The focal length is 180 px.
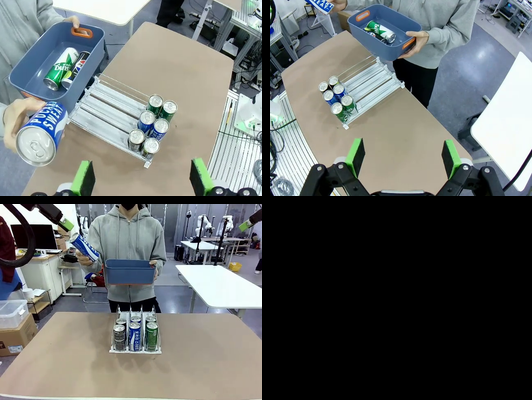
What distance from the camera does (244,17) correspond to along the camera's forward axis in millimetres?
1528

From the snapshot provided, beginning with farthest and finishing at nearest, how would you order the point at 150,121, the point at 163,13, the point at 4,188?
the point at 163,13, the point at 4,188, the point at 150,121

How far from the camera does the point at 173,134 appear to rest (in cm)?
72.2

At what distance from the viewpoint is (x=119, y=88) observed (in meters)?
0.814

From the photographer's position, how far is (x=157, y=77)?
856mm

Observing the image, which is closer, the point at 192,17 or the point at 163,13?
the point at 163,13

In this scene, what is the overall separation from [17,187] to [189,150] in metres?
1.523

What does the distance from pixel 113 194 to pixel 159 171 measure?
19.2 centimetres

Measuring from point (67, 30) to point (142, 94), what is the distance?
0.416m

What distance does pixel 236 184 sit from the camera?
2.417 ft

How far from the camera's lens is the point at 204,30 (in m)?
2.439

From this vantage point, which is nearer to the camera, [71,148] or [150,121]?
[150,121]

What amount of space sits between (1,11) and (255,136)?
1288mm

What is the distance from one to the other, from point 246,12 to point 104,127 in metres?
1.945

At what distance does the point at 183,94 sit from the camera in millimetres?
819

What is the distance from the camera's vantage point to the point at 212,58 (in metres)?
0.956

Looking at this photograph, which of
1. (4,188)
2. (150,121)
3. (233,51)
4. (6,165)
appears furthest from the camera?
(233,51)

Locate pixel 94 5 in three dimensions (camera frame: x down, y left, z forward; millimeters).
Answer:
(-646, 262, 1150)

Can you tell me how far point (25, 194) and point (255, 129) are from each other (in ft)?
3.849

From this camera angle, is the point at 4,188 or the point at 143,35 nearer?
the point at 143,35

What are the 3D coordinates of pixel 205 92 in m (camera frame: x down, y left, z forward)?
(-0.028, -0.357, 0.834)

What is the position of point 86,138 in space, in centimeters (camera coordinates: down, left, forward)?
(15.9, 17.5, 69.3)

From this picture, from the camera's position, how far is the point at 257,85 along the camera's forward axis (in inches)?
77.66
